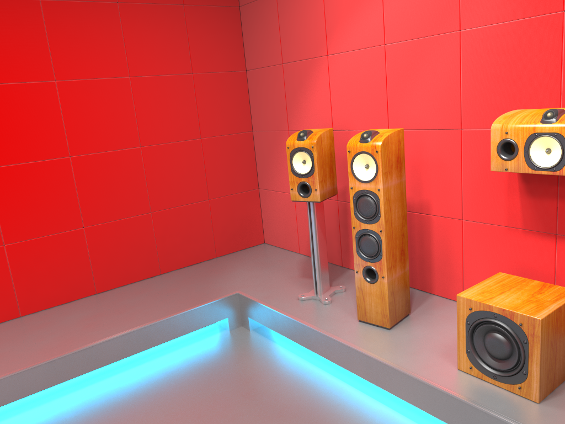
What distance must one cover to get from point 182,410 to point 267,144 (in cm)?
224

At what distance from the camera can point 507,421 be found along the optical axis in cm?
183

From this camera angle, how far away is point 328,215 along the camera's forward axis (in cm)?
363

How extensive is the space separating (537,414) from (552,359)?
0.23 meters

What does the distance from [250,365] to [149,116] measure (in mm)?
1947

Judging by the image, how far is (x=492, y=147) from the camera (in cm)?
224

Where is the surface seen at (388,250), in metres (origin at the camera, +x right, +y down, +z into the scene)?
(0.54, 0.20, 2.52)

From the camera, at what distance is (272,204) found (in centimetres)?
418

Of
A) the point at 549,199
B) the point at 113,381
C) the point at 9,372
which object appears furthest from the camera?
the point at 113,381

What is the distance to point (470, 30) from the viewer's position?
2.45 metres

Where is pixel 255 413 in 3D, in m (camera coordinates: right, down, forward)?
(-0.14, 1.00, 2.42)

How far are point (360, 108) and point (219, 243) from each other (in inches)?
66.7

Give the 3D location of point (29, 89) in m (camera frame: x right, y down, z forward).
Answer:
(-1.61, -0.78, 3.12)

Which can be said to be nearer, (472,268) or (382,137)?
(382,137)

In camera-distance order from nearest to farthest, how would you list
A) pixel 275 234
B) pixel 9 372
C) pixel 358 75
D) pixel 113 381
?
1. pixel 9 372
2. pixel 113 381
3. pixel 358 75
4. pixel 275 234

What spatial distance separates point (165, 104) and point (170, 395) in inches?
82.5

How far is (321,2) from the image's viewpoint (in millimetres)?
3226

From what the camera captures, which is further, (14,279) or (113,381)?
(14,279)

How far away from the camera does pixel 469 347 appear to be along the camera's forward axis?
2099 millimetres

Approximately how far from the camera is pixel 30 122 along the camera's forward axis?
3.15 metres

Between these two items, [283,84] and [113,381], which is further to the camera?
[283,84]

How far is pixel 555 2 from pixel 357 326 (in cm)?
181

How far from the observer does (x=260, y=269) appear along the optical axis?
3.73 m
